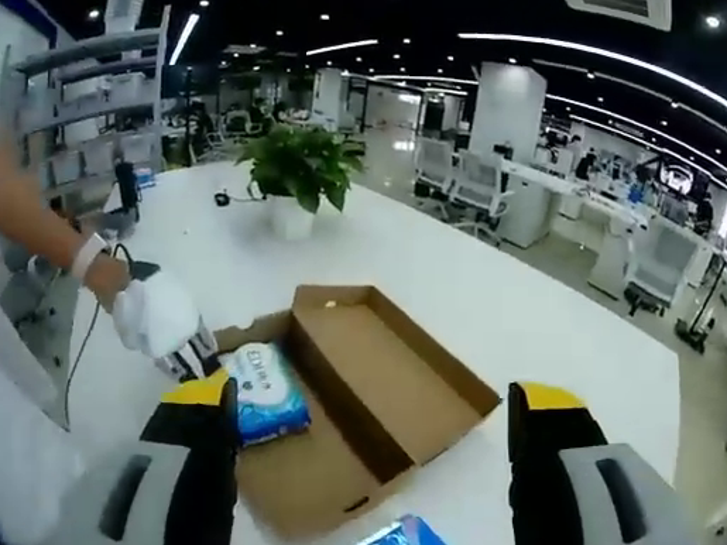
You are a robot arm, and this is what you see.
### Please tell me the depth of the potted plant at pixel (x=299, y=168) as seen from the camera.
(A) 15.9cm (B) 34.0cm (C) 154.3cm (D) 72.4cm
D

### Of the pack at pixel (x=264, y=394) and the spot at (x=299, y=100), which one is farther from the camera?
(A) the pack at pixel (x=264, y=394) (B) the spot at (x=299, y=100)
B

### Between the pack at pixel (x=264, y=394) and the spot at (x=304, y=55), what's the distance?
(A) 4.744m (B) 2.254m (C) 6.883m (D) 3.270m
C

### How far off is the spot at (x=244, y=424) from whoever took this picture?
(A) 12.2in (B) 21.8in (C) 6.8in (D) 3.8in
A

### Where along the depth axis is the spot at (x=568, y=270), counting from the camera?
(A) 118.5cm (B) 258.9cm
B

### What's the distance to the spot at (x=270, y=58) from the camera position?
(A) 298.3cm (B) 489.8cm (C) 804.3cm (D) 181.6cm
B

